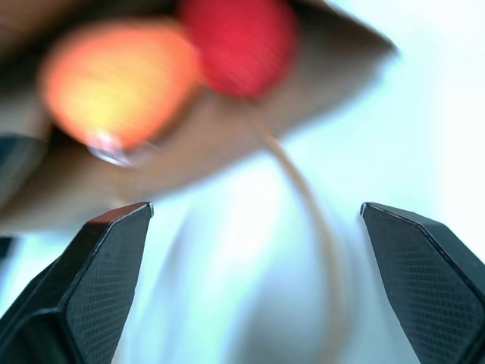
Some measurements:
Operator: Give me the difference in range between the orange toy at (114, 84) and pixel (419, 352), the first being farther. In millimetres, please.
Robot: 61 mm
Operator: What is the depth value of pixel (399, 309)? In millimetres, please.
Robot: 77 mm
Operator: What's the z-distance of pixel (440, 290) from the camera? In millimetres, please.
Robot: 64 mm
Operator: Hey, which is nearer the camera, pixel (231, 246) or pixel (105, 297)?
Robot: pixel (105, 297)
